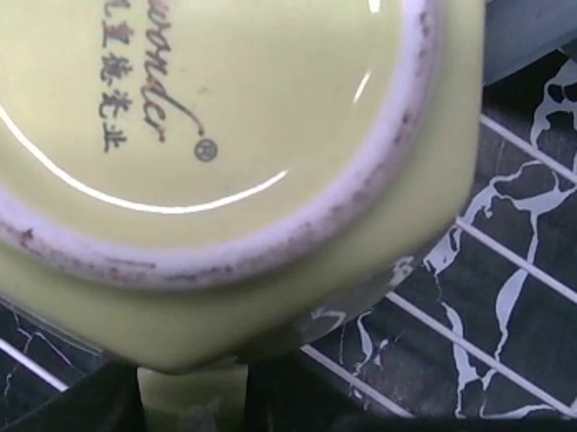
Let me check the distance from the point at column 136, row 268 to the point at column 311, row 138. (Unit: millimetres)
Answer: Estimated: 24 millimetres.
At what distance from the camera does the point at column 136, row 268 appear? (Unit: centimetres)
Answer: 6.9 centimetres from the camera.
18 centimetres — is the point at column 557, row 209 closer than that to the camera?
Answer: no
